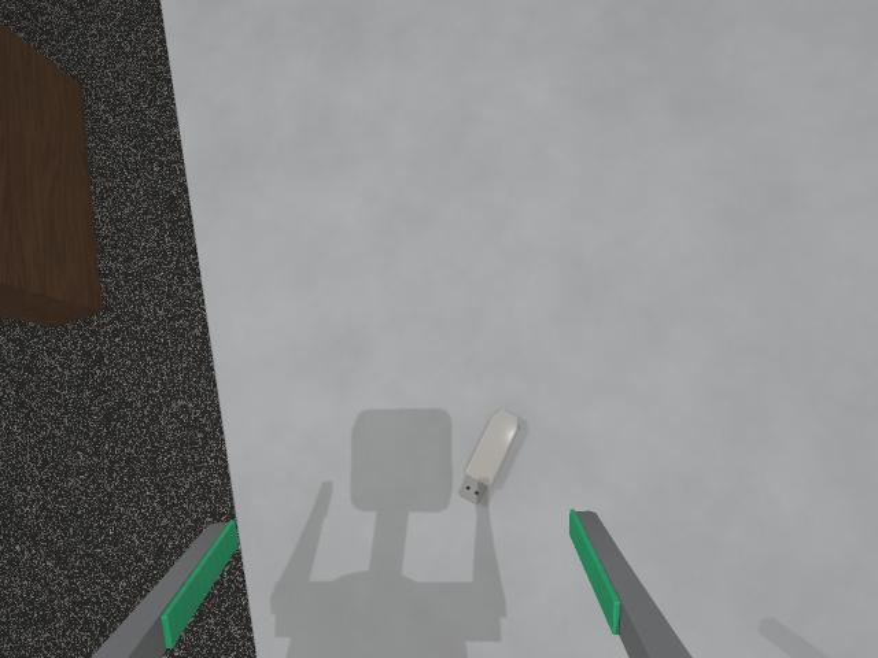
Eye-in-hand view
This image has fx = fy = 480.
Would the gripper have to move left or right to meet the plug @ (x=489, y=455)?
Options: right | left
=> right
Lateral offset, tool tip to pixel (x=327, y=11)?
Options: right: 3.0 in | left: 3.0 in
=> left: 3.0 in
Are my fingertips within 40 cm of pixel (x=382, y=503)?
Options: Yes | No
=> Yes
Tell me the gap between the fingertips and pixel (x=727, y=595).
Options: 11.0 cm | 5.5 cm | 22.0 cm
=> 22.0 cm
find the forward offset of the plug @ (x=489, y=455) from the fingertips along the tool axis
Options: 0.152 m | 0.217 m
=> 0.152 m
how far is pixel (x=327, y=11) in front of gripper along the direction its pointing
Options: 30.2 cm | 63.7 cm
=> 30.2 cm
